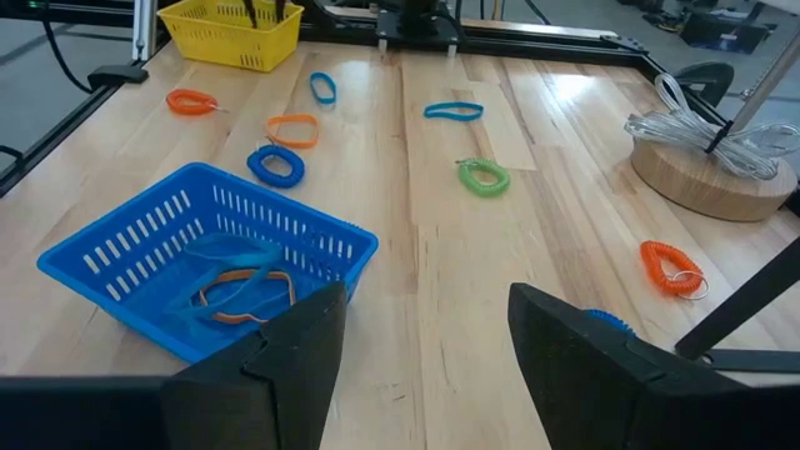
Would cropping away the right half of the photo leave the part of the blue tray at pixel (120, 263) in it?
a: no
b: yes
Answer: b
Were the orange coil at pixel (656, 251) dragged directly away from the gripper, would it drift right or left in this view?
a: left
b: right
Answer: b
